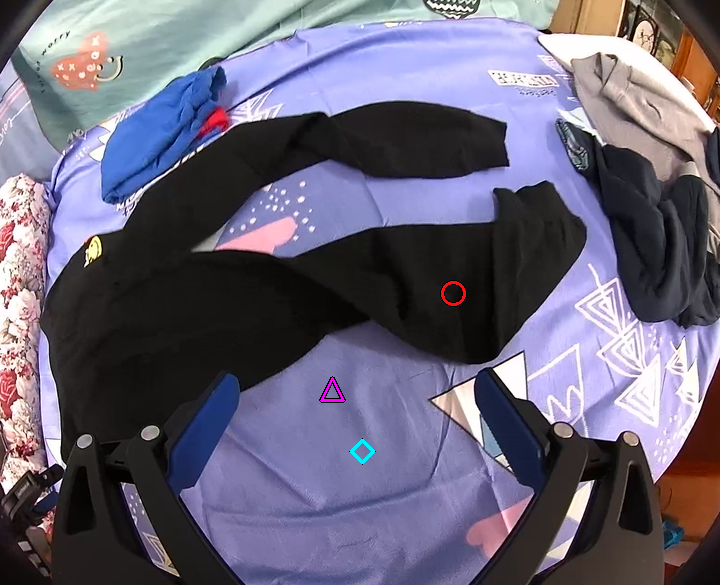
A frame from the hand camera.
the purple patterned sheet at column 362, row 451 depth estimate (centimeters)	19.1
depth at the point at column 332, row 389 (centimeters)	21.0
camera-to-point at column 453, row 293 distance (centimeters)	21.9
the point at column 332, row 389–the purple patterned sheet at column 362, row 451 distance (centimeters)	5.5
